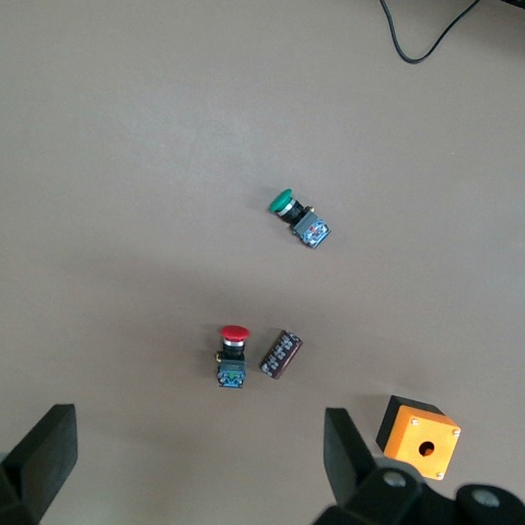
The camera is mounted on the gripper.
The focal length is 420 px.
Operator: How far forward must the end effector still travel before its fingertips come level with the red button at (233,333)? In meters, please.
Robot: 0.386 meters
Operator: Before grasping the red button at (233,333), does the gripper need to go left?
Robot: No
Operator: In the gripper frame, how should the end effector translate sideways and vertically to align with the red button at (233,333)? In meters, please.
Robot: 0.016 meters to the right; 0.076 meters down
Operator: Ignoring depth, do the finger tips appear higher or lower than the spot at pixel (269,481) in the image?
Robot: Higher
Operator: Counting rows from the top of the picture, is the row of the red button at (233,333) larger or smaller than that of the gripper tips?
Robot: Smaller
